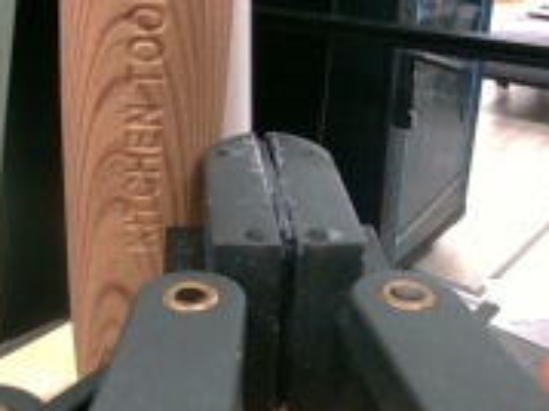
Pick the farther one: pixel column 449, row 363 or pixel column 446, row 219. pixel column 446, row 219
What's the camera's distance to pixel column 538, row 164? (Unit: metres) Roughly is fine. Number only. 2.8
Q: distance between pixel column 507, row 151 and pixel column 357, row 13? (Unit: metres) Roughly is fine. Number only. 1.7
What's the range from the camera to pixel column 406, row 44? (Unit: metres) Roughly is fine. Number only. 1.2
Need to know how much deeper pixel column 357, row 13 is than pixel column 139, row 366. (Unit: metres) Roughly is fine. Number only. 1.4
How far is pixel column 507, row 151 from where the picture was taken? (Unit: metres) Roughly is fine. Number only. 2.9
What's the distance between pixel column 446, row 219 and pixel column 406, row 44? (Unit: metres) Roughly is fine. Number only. 1.1
